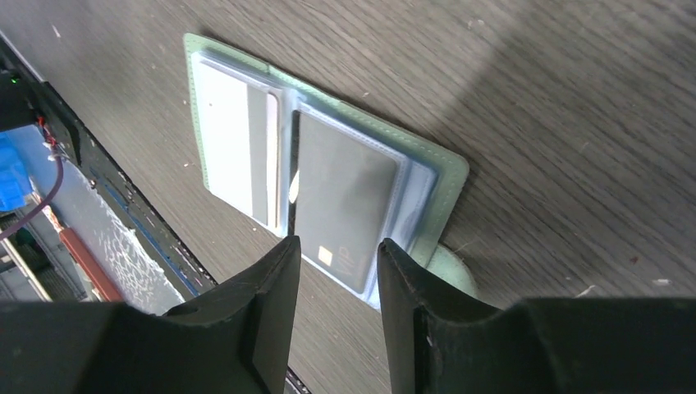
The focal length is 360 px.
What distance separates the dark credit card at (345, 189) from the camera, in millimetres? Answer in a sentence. In this image, the depth of the dark credit card at (345, 189) is roughly 158mm.
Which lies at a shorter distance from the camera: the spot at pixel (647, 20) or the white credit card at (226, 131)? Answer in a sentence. Between the white credit card at (226, 131) and the spot at pixel (647, 20), the nearer to the camera turns out to be the spot at pixel (647, 20).
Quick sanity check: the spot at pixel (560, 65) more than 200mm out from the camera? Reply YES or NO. NO
